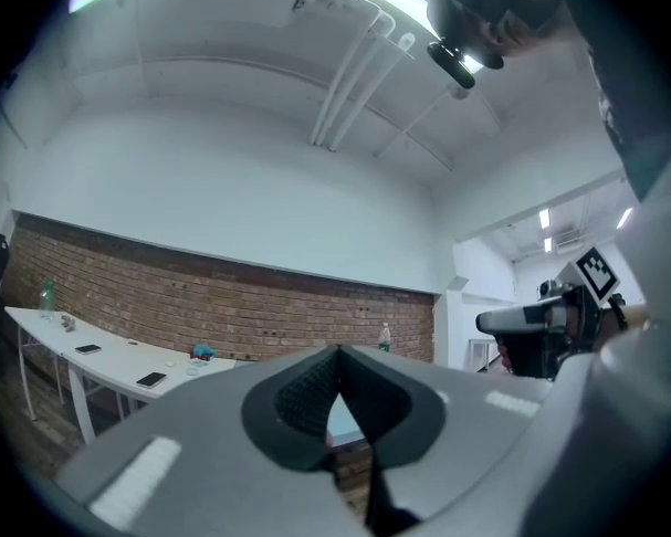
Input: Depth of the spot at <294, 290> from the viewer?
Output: 121.4 cm
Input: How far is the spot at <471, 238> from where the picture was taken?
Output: 169.8 cm
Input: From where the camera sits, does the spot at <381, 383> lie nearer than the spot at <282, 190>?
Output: yes
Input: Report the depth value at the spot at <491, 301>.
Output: 261.1 cm
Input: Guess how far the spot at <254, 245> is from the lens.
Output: 103.1 cm
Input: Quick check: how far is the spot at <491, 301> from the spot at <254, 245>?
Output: 412.4 cm
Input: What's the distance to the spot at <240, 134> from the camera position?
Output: 112.3 cm
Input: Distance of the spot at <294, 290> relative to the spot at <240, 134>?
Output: 146.3 cm
